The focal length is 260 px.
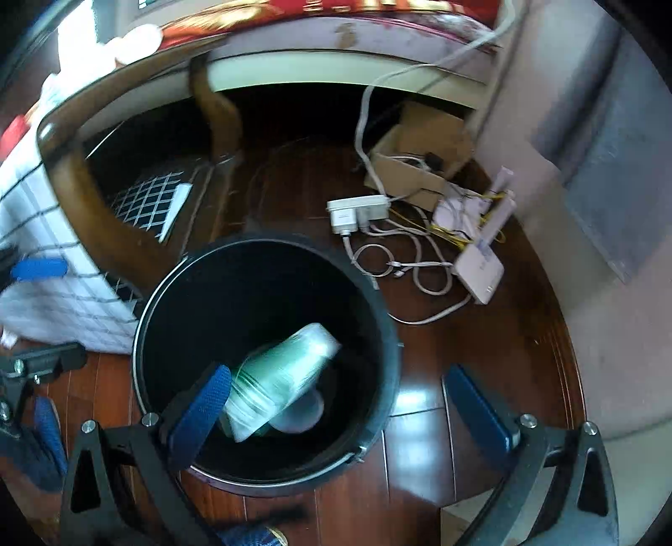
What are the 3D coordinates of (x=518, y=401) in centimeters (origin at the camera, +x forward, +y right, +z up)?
(40.9, 37.7, -23.7)

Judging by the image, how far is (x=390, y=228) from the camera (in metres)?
0.59

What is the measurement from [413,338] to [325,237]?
286 mm

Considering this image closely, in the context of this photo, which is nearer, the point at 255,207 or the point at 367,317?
the point at 367,317

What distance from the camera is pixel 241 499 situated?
0.30 meters

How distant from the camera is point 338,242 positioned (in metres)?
0.56

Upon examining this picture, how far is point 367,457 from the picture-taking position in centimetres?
35.4

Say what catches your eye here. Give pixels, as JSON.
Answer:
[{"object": "cup", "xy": [300, 414]}]

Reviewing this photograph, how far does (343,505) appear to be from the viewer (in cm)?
30.8

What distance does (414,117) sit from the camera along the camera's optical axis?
0.65 metres

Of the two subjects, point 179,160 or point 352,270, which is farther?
point 179,160

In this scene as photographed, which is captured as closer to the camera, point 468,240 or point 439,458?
point 439,458

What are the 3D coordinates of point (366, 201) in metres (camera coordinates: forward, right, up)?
(0.553, 0.061, 0.197)

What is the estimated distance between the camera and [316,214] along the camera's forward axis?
1.964 ft

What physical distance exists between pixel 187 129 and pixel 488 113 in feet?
3.08

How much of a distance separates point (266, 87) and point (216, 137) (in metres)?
0.37

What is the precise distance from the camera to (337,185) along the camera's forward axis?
0.66 metres

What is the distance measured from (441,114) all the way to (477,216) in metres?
0.35
